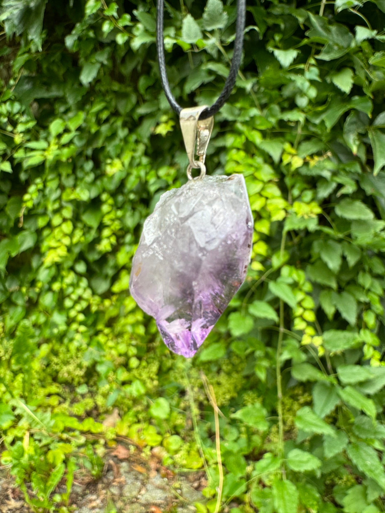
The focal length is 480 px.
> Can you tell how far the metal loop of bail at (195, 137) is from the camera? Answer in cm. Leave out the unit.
8.6
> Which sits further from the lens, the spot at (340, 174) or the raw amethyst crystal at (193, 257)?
spot at (340, 174)
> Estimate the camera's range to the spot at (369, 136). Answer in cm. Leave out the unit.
12.3
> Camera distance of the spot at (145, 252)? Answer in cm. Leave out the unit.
9.0
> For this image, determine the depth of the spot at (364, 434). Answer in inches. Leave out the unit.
4.8
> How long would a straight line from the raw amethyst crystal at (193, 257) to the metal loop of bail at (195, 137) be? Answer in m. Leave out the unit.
0.022
